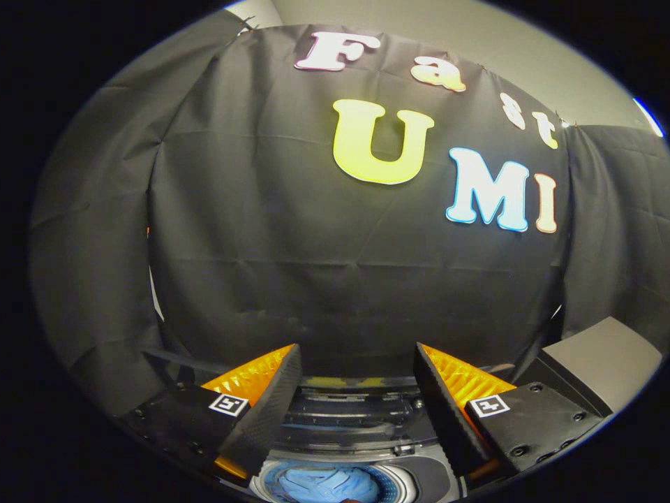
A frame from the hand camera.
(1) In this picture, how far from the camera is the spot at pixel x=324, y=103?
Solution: approx. 54.0 centimeters
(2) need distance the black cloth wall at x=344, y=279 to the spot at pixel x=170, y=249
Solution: approx. 48.7 centimeters
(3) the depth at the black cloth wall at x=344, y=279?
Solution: approx. 64.7 centimeters
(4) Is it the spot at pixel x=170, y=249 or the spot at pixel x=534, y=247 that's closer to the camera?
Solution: the spot at pixel x=170, y=249
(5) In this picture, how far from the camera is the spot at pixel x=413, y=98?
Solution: approx. 57.4 centimeters
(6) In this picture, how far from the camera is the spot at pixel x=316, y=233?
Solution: approx. 61.2 centimeters
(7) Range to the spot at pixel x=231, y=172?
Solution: approx. 50.1 centimeters
